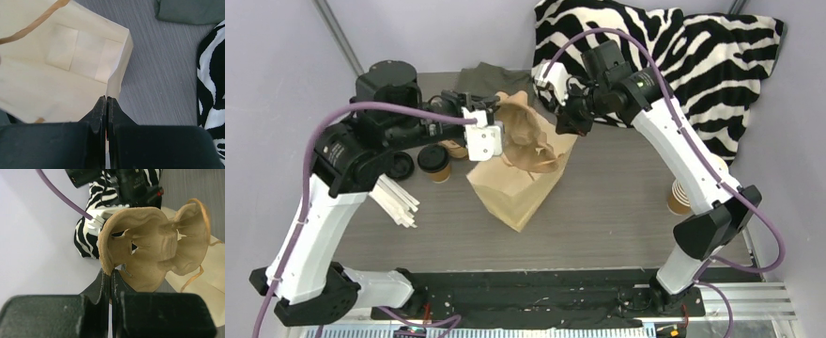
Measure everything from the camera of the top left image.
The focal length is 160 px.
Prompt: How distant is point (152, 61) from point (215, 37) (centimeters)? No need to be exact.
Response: 16 cm

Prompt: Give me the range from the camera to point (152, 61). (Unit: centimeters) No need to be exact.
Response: 42 cm

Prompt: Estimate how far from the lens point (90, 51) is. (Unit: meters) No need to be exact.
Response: 0.26 m

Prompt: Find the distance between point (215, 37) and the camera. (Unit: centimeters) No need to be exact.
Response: 38 cm

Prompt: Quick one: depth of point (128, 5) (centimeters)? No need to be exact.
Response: 40 cm

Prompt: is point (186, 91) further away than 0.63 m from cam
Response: no

